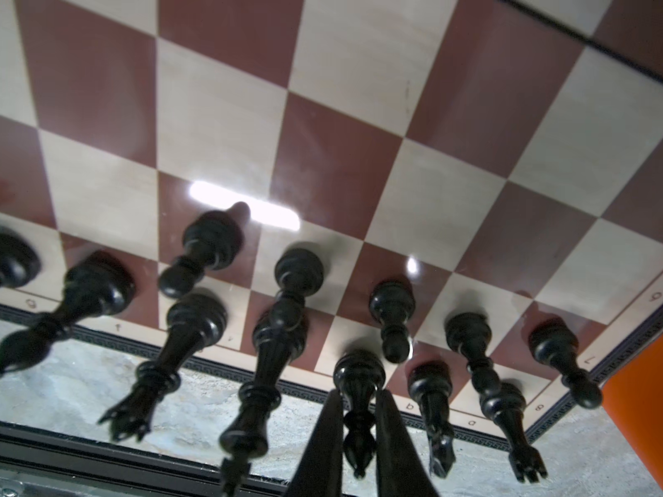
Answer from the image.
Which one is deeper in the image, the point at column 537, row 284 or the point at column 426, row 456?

point at column 426, row 456

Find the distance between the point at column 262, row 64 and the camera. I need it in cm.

6.8

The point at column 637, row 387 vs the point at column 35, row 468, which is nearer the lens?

point at column 637, row 387

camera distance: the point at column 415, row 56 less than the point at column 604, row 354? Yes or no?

Yes

